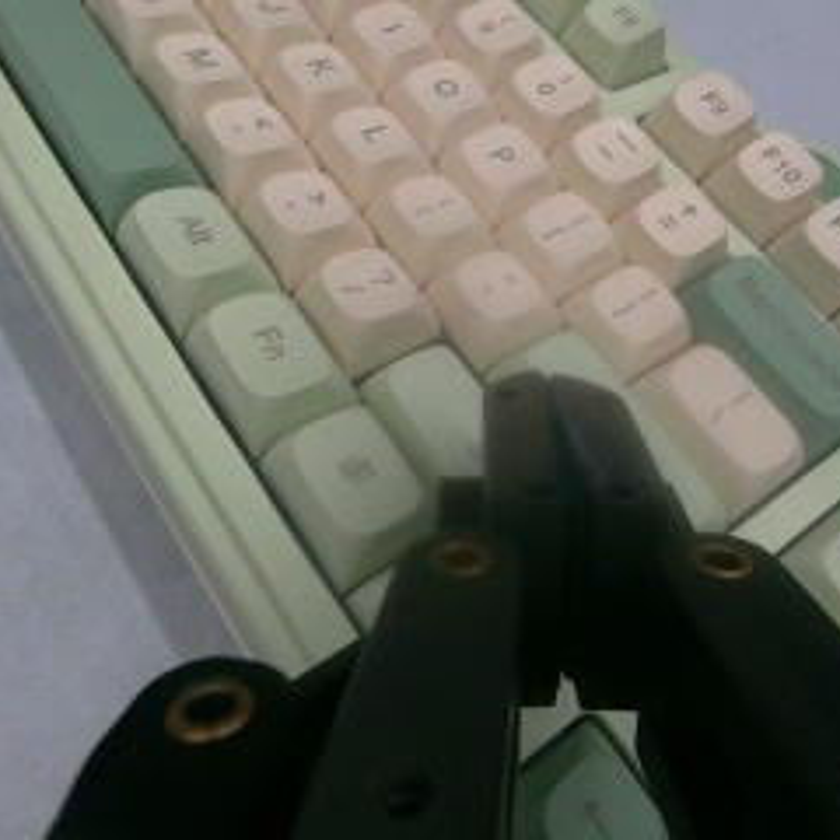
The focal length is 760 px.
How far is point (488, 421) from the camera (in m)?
0.091
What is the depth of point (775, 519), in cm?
12.0
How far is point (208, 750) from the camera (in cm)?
5.4
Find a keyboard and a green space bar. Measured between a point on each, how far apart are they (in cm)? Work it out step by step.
Keyboard: at (355, 204), depth ≈ 13.2 cm
Green space bar: at (124, 155), depth ≈ 12.1 cm
Difference across the image ≈ 3.6 cm
Depth difference = 13.2 − 12.1 = 1.1 cm
Total distance = √(difference across the image² + depth difference²) = √(3.6² + 1.1²) = 3.8 cm
